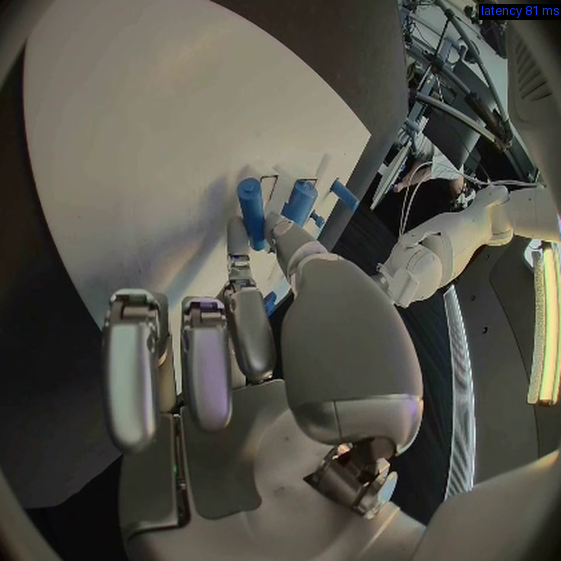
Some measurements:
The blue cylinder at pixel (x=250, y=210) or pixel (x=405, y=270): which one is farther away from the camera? Pixel (x=405, y=270)
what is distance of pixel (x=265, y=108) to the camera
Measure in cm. 9 cm
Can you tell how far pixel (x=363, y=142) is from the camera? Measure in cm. 26 cm
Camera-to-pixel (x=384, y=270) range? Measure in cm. 38 cm
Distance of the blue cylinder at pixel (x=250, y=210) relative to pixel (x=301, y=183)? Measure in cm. 6 cm
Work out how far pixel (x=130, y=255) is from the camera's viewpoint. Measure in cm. 8 cm
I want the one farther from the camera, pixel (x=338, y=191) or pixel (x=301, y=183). Pixel (x=338, y=191)
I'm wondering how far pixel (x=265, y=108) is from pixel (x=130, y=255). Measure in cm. 10 cm
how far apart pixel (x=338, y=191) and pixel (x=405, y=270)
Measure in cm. 19 cm
